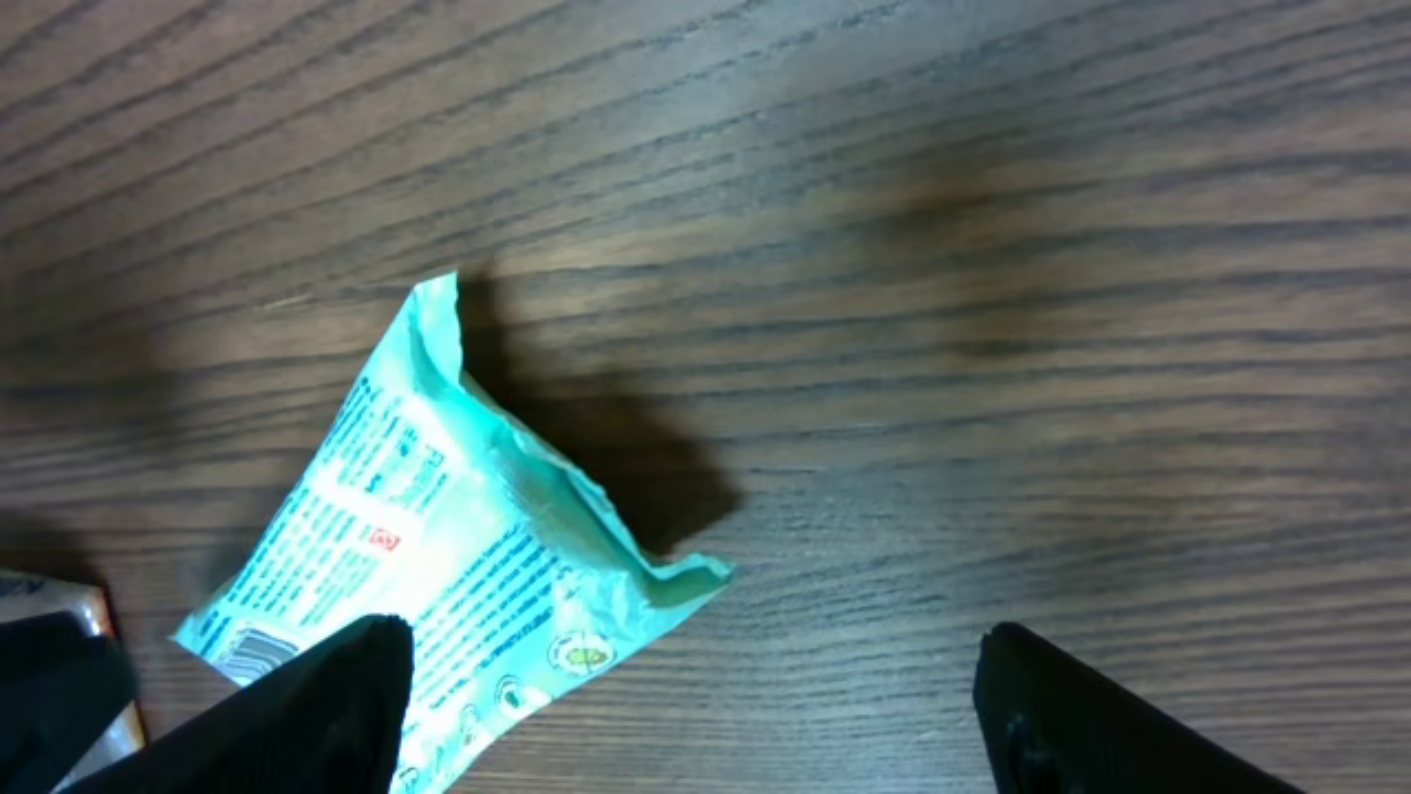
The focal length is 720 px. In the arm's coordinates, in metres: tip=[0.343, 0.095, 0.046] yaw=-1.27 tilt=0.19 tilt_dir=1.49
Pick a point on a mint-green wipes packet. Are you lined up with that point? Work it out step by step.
Mint-green wipes packet: pixel (444, 528)
Spot straight below the gripper: (747, 475)
Error right in the picture ≈ -0.054 m
Error up in the picture ≈ -0.005 m
Picture right, in the arm's axes = (cos(yaw), sin(yaw)) = (cos(-1.27), sin(-1.27)) = (0.296, -0.955)
Picture up, in the arm's axes = (-sin(yaw), cos(yaw)) = (0.955, 0.296)
Move = error right × picture right + error up × picture up = -0.054 × (0.296, -0.955) + (-0.005) × (0.955, 0.296) = (-0.021, 0.050) m
New position = tip + move = (0.343, 0.095) + (-0.021, 0.050) = (0.322, 0.145) m
Length of the move = √((-0.021)² + 0.050²) = 0.054 m
Lined up (within 0.02 m)? 0.054 ≥ 0.02, so no
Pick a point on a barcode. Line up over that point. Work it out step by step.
Barcode: pixel (261, 651)
Spot straight below the gripper: (747, 475)
Error right in the picture ≈ -0.106 m
Error up in the picture ≈ -0.045 m
Picture right, in the arm's axes = (cos(yaw), sin(yaw)) = (cos(-1.27), sin(-1.27)) = (0.296, -0.955)
Picture up, in the arm's axes = (-sin(yaw), cos(yaw)) = (0.955, 0.296)
Move = error right × picture right + error up × picture up = -0.106 × (0.296, -0.955) + (-0.045) × (0.955, 0.296) = (-0.074, 0.088) m
New position = tip + move = (0.343, 0.095) + (-0.074, 0.088) = (0.269, 0.183) m
Length of the move = √((-0.074)² + 0.088²) = 0.115 m
Lined up before moving (within 0.02 m)? 0.115 ≥ 0.02, so no
